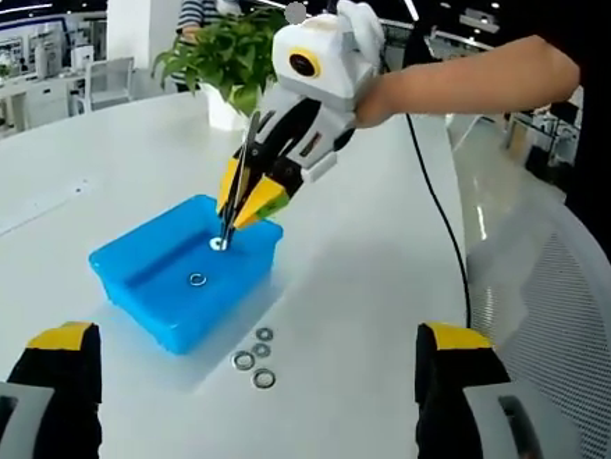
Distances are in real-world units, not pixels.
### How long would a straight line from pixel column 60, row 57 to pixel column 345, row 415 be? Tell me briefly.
Estimated: 3528 mm.

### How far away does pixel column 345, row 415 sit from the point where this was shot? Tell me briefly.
About 202 mm from the camera.

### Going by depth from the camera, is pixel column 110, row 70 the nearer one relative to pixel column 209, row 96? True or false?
false

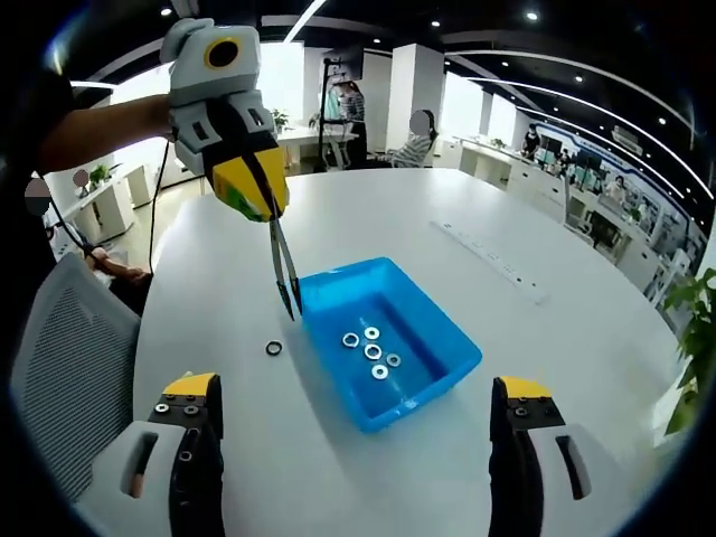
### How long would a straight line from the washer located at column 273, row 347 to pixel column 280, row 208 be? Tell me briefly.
Estimated: 162 mm.

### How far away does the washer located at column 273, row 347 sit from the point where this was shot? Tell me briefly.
About 235 mm from the camera.

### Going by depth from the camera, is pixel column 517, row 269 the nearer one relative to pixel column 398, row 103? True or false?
true

